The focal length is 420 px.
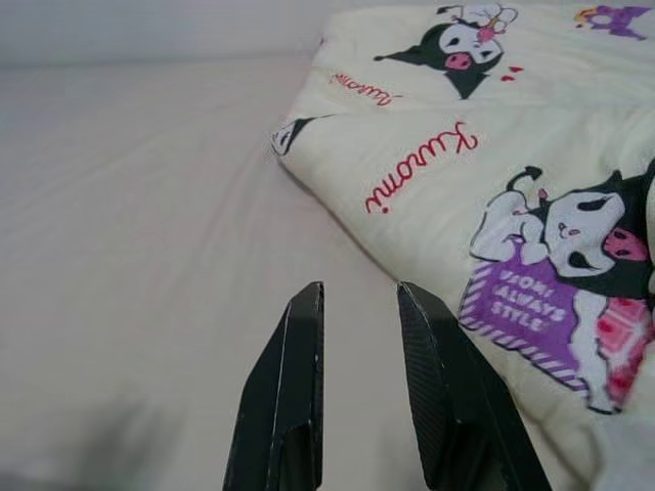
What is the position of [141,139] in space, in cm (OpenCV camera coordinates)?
(-37.1, -20.7, 83.7)

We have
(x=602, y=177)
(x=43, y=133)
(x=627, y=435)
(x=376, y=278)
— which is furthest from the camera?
(x=43, y=133)

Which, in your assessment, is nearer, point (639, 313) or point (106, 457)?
point (639, 313)

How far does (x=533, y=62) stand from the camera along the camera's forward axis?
656 mm

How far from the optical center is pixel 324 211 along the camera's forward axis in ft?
1.939

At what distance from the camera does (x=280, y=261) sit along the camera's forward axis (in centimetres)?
54.3

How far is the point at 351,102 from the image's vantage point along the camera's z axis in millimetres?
676

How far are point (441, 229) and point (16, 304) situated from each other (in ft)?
1.914

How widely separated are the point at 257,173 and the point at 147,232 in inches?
7.57

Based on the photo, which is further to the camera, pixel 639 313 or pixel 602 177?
pixel 602 177

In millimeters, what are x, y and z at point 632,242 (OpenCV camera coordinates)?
(262, 0, 353)

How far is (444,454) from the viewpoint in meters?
0.072

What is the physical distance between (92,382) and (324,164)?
0.375 meters

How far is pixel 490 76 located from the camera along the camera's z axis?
661mm

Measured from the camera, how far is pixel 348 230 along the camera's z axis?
560 millimetres

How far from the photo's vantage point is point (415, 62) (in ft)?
2.393

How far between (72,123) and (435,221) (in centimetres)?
87.7

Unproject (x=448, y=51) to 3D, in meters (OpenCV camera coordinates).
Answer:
(0.215, -0.335, 0.728)

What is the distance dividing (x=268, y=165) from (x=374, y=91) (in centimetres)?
21.4

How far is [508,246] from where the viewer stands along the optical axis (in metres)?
0.375

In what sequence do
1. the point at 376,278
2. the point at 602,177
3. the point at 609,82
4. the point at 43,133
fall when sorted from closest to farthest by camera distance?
the point at 602,177 → the point at 376,278 → the point at 609,82 → the point at 43,133

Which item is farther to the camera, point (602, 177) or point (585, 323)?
point (602, 177)

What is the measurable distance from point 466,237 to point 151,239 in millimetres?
451
